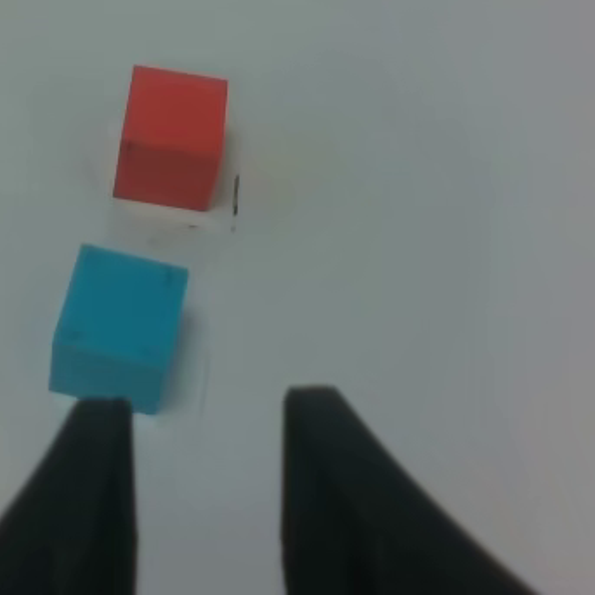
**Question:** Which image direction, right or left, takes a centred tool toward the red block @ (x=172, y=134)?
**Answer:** Left

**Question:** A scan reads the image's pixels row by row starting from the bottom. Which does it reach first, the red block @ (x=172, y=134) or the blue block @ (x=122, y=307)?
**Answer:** The blue block

